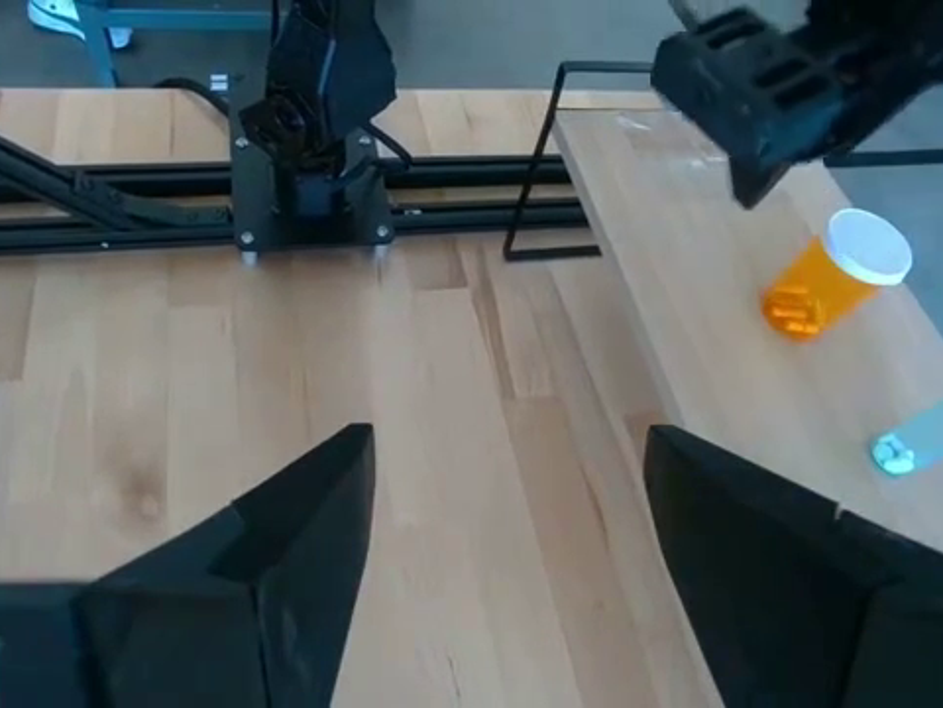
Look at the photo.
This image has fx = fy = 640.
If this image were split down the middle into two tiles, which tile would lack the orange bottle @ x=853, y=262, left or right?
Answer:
left
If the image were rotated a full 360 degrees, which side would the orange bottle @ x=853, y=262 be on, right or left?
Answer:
right
